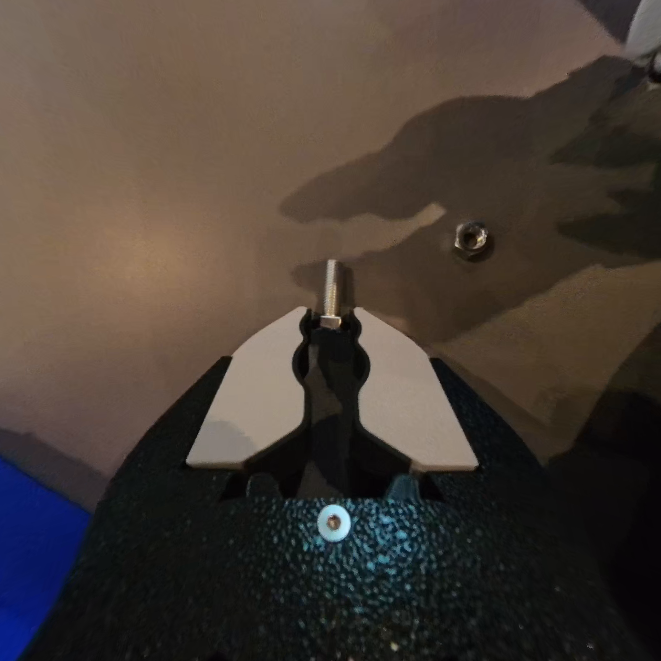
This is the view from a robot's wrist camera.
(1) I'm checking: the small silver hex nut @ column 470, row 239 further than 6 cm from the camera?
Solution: Yes.
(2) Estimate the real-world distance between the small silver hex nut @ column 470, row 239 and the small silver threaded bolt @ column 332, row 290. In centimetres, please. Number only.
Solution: 7.8
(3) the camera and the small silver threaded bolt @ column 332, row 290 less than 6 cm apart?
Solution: No.
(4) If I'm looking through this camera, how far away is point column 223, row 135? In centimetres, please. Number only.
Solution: 15.5
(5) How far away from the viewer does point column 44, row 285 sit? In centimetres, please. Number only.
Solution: 16.0
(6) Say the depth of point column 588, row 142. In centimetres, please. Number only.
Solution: 14.5
